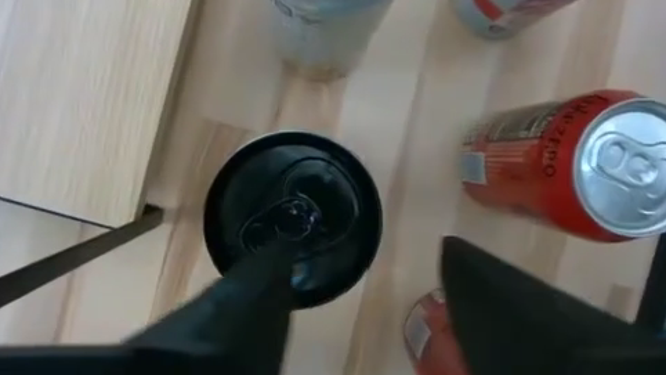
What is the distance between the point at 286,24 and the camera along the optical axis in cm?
17.5

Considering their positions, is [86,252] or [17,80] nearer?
[86,252]

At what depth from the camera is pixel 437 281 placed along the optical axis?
303 millimetres

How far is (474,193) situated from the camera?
10.99 inches

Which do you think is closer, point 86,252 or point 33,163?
point 86,252

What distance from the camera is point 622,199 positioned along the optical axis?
17.9 centimetres

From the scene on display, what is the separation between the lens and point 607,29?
0.977 ft

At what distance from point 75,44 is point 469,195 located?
0.251 metres

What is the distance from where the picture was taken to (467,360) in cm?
9.2

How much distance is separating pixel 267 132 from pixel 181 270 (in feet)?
0.347

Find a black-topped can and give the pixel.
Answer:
[293,205]

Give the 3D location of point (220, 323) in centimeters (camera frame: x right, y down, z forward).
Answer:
(-1.6, 1.9, 6.4)

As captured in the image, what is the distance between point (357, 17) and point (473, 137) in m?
0.147

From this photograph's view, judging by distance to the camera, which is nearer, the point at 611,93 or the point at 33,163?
the point at 611,93

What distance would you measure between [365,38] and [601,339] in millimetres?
163

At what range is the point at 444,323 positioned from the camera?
0.252m

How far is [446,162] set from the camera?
11.70 inches

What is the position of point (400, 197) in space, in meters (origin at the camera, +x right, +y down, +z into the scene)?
(0.044, 0.006, 0.297)

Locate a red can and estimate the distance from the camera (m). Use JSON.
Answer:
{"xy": [430, 336], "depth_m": 0.248}
